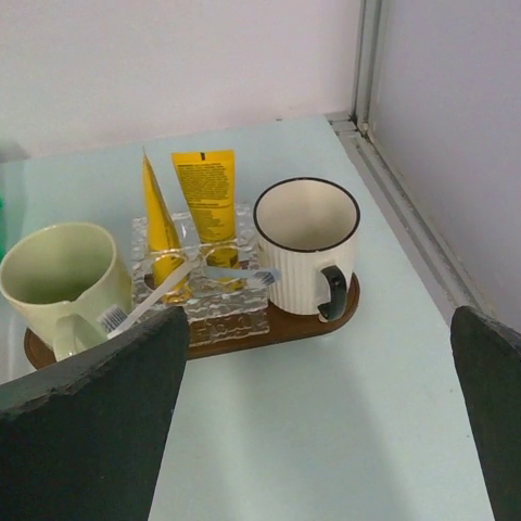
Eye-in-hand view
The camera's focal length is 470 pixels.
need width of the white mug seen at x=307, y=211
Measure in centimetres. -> approx. 7.7cm
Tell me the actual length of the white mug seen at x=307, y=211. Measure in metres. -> approx. 0.121m
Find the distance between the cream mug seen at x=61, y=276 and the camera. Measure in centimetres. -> approx. 39.8cm
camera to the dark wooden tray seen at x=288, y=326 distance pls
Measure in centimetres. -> approx. 43.4cm
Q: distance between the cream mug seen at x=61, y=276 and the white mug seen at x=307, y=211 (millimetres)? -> approx. 221mm
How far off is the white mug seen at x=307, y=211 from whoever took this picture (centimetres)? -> approx. 42.9cm
